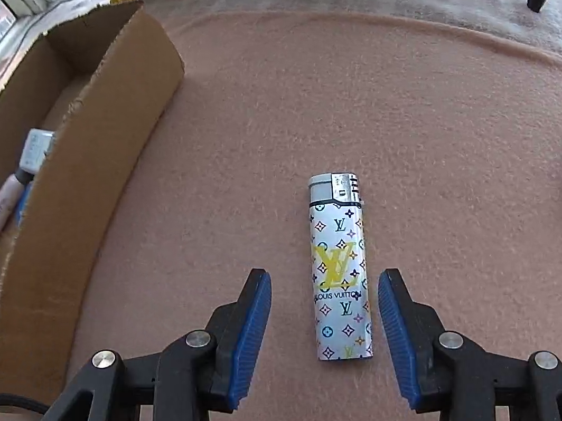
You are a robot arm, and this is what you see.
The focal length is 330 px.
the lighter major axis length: 3.1 in
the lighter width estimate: 0.9 in
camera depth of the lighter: 5.2 in
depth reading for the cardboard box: 5.0 in
